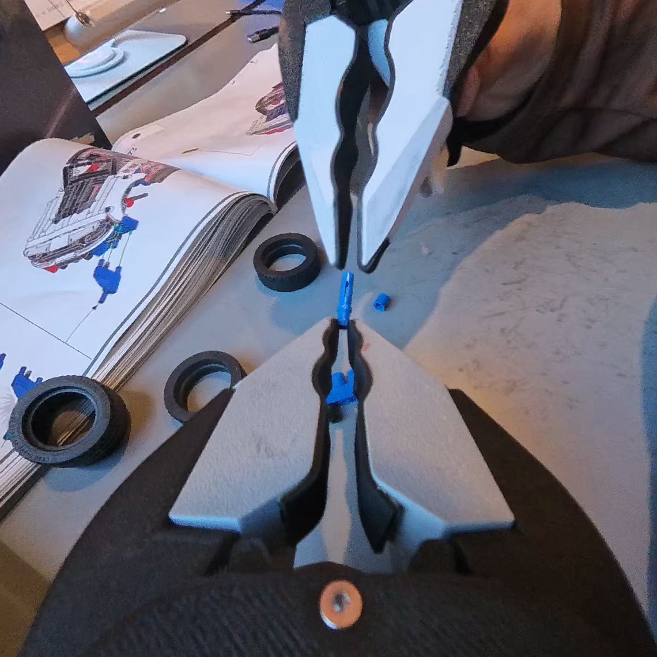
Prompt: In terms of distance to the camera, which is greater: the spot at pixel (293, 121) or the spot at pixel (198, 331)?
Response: the spot at pixel (198, 331)

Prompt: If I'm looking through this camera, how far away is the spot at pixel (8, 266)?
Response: 24.9 cm

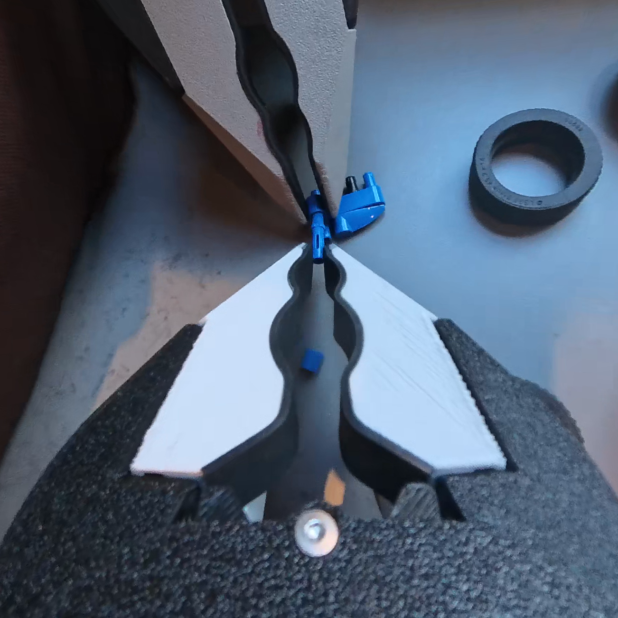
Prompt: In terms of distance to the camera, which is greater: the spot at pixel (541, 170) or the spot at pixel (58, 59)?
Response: the spot at pixel (58, 59)

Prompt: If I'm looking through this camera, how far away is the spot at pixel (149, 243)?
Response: 19.5 cm

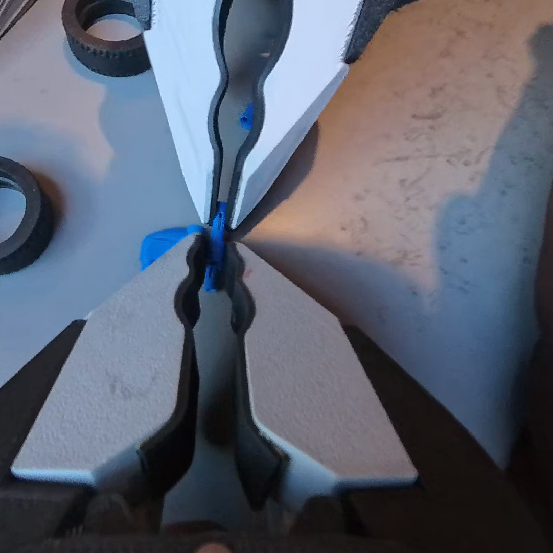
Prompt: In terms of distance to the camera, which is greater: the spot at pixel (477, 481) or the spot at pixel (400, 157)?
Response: the spot at pixel (400, 157)

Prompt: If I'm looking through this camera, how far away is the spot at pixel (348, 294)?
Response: 16.8 cm

